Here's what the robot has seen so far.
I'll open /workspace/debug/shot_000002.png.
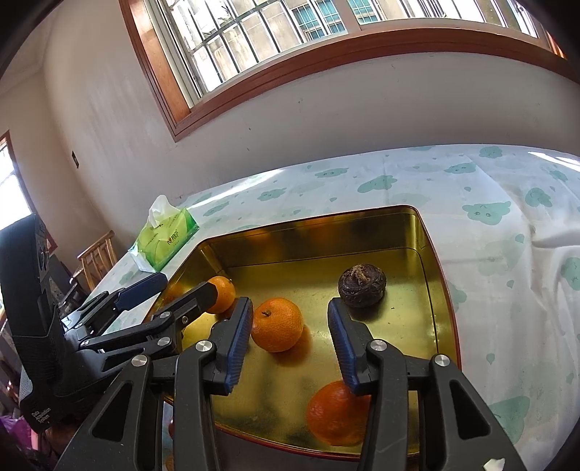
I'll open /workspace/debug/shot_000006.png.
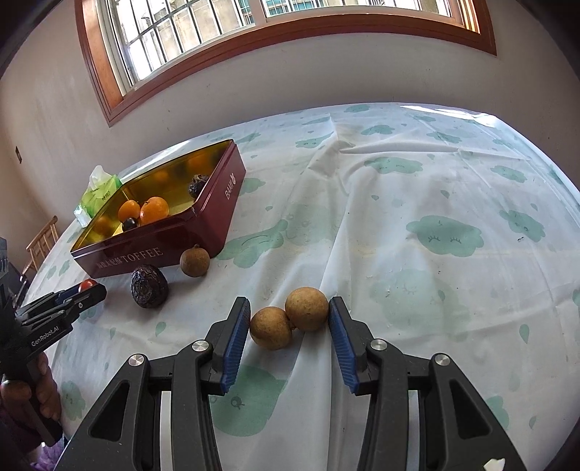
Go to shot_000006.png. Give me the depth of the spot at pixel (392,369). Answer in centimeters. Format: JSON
{"result_cm": 6.2}
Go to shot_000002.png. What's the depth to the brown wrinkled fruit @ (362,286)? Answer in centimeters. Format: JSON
{"result_cm": 15.3}
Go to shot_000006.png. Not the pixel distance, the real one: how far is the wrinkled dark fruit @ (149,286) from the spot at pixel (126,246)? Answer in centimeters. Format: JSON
{"result_cm": 6.2}
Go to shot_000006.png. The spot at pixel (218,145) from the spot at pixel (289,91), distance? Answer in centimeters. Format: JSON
{"result_cm": 43.2}
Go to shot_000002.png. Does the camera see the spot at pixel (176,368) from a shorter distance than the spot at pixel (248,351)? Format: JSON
{"result": true}
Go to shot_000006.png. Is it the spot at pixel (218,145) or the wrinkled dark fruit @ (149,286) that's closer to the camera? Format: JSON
{"result": "wrinkled dark fruit @ (149,286)"}
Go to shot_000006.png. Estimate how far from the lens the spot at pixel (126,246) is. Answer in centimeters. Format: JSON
{"result_cm": 17.5}
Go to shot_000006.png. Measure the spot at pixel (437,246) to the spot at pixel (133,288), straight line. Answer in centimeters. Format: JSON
{"result_cm": 24.5}
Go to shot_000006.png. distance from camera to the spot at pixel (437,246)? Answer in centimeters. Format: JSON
{"result_cm": 13.8}
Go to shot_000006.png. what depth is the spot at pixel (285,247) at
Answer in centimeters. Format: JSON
{"result_cm": 16.8}
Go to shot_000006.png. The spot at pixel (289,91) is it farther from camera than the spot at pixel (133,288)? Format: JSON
{"result": true}
